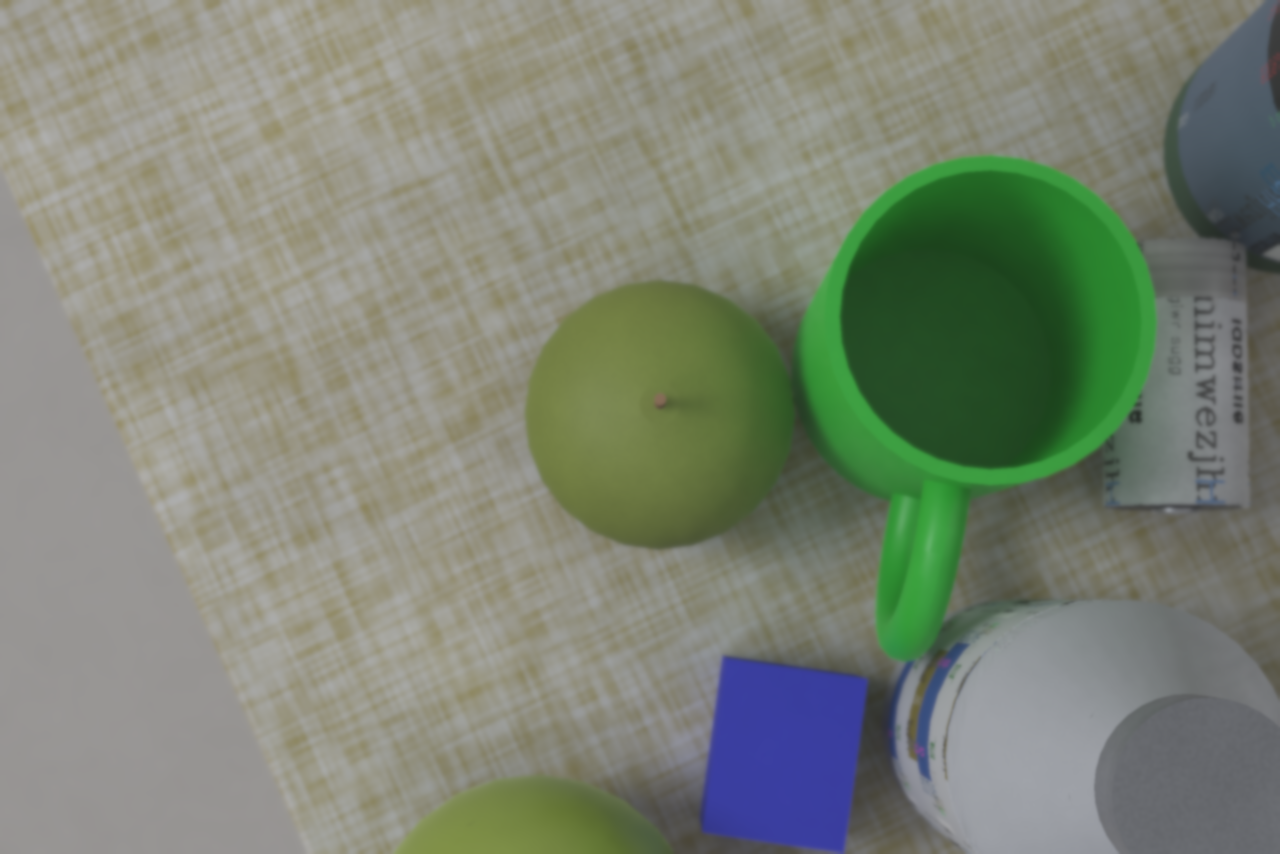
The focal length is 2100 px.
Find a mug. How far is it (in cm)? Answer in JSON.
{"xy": [968, 358], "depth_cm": 50.5}
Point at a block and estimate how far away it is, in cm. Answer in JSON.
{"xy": [782, 754], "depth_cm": 47.1}
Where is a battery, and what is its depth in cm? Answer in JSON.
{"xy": [1188, 388], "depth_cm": 47.5}
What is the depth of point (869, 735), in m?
0.502
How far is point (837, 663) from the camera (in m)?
0.503
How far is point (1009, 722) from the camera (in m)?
0.364
